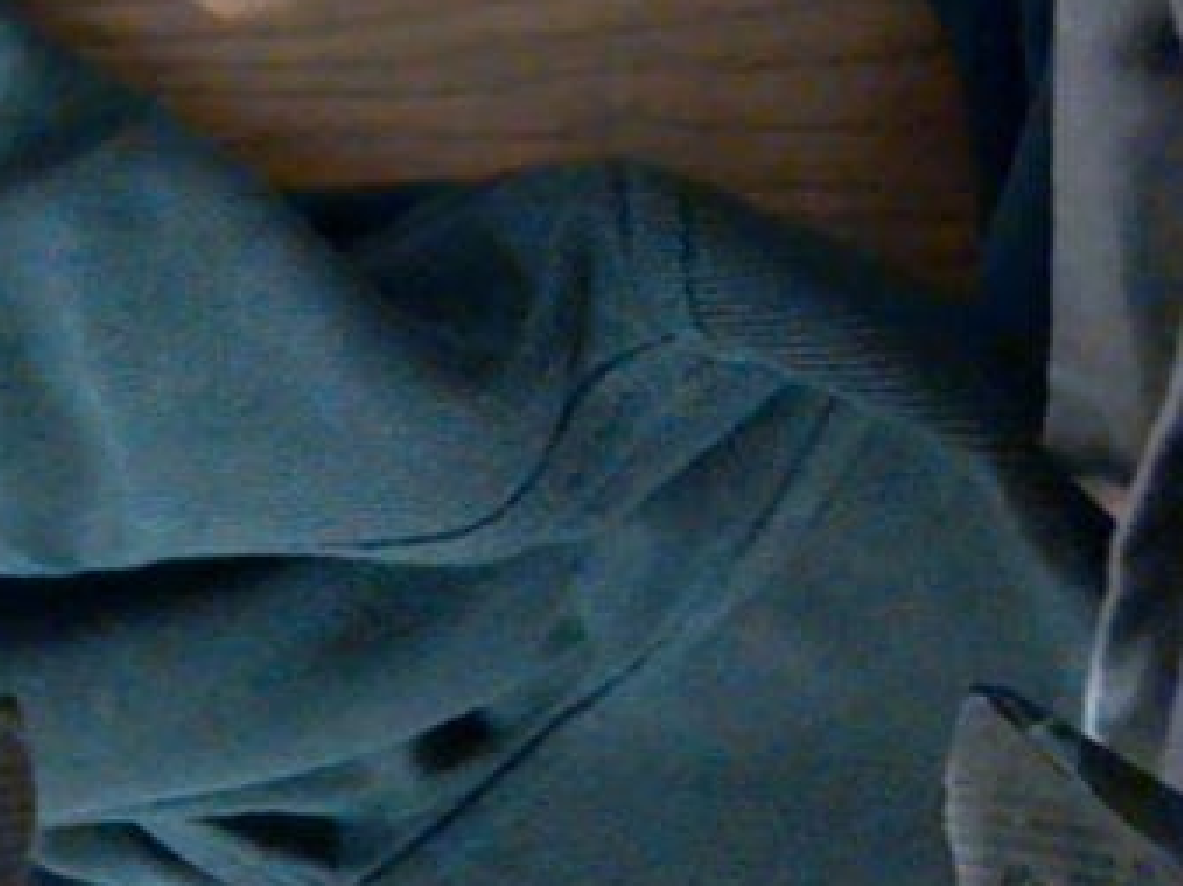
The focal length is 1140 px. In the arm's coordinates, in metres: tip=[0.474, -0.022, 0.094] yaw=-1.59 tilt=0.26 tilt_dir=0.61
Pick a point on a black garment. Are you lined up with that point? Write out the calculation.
Black garment: at (488, 530)
Where the gripper would land: (567, 483)
Gap right in the image ≈ -0.012 m
Gap up in the image ≈ -0.007 m
Image right, in the arm's axes = (cos(yaw), sin(yaw)) = (cos(-1.59), sin(-1.59)) = (-0.019, -1.000)
Image up, in the arm's axes = (-sin(yaw), cos(yaw)) = (1.000, -0.019)
Move = gap right × image right + gap up × image up = -0.012 × (-0.019, -1.000) + (-0.007) × (1.000, -0.019) = (-0.007, 0.012) m
New position = tip + move = (0.474, -0.022) + (-0.007, 0.012) = (0.467, -0.010) m
Length of the move = √((-0.007)² + 0.012²) = 0.014 m
Lined up (within 0.02 m)? 0.014 < 0.02, so yes
